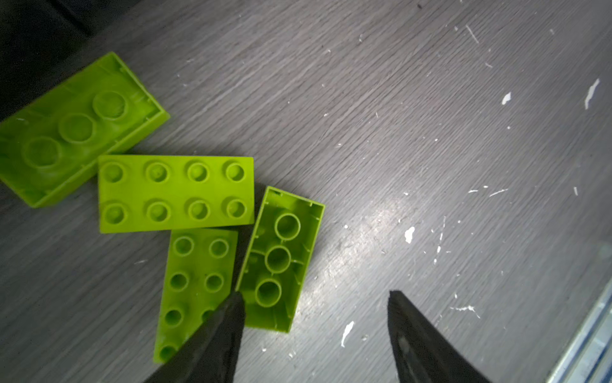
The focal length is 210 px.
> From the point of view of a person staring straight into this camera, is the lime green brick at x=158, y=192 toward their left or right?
right
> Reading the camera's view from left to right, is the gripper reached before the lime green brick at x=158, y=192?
no
